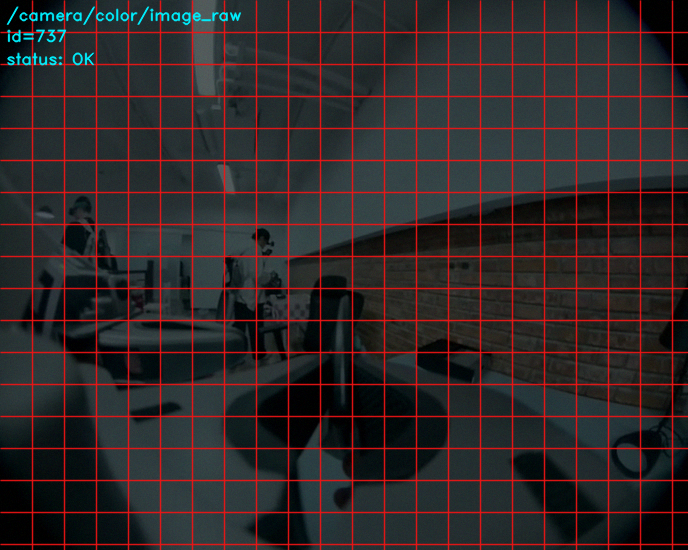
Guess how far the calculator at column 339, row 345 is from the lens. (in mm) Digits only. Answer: 107
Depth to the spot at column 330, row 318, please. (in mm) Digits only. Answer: 1281
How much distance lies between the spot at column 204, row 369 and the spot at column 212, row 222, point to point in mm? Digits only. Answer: 4894
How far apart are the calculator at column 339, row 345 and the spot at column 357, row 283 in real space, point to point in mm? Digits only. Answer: 1378
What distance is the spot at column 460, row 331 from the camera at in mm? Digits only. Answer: 682
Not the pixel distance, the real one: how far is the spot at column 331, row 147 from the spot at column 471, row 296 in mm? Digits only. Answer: 2054
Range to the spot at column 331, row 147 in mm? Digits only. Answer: 1741
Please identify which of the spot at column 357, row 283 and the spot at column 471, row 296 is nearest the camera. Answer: spot at column 471, row 296
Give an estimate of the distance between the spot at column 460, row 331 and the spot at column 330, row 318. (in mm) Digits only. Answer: 873
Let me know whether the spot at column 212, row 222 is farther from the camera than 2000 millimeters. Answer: Yes.
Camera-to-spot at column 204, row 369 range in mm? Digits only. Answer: 96
